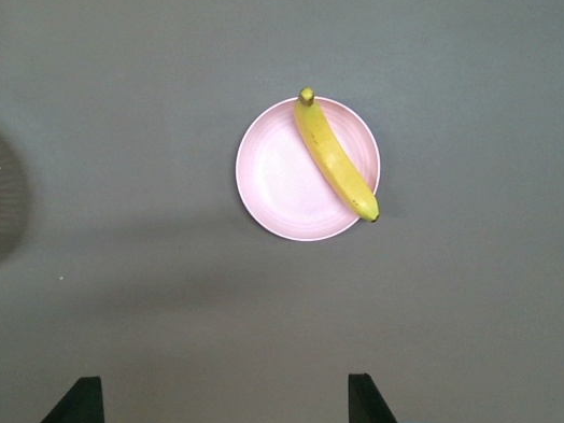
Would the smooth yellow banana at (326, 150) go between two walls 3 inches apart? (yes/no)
yes
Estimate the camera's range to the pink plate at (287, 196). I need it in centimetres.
59.7 centimetres
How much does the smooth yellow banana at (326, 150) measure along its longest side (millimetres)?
181 millimetres
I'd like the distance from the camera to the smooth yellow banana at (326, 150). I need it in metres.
0.540 metres
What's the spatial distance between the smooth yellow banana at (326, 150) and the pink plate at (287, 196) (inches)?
3.6 inches
